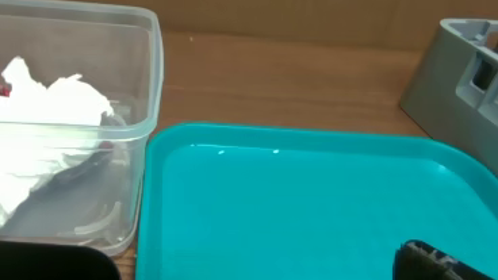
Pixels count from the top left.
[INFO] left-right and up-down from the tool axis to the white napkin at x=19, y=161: left by 0.110 m, down by 0.091 m
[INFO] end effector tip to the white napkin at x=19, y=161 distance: 0.225 m
